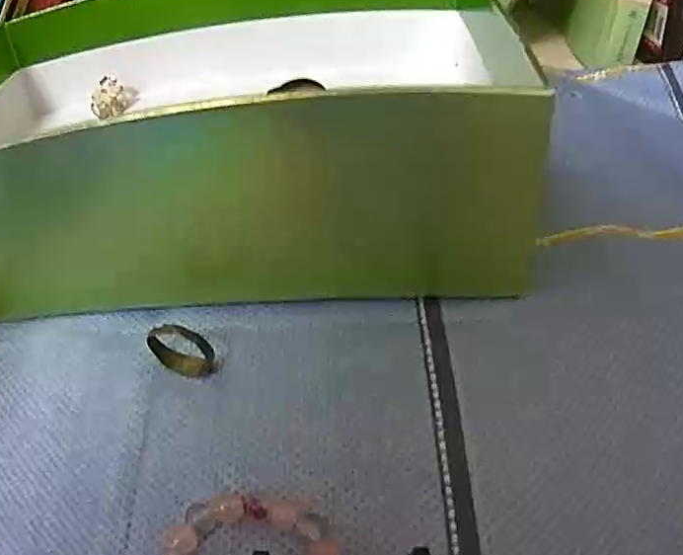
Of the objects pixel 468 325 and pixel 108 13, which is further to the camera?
pixel 108 13

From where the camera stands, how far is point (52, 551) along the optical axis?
5.47 inches

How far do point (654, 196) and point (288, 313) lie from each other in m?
0.164

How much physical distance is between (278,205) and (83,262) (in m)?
0.069

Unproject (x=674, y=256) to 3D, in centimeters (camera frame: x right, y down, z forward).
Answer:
(12.5, -1.4, 20.6)

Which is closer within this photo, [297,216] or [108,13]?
[297,216]

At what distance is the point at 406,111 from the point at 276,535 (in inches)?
4.38

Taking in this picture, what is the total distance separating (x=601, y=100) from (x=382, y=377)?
0.746 ft

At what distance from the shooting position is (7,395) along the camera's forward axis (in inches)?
7.16

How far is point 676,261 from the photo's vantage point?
0.204 meters

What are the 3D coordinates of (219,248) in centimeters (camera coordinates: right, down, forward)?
(-3.7, -1.0, 18.3)

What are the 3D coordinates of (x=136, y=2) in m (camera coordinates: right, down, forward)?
(-0.115, -0.165, 0.315)

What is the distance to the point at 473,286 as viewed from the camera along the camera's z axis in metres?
0.190

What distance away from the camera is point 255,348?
187mm

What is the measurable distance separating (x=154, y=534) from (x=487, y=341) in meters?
0.112

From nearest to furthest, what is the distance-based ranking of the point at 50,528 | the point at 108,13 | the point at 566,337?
the point at 50,528, the point at 566,337, the point at 108,13

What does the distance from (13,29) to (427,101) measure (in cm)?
30.4

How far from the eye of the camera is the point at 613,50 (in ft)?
1.073

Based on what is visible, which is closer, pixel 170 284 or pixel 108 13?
pixel 170 284

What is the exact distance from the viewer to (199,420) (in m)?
0.168

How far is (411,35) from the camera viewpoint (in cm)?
32.6

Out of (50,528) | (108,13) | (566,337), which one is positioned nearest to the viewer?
(50,528)

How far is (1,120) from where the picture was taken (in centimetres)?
32.2
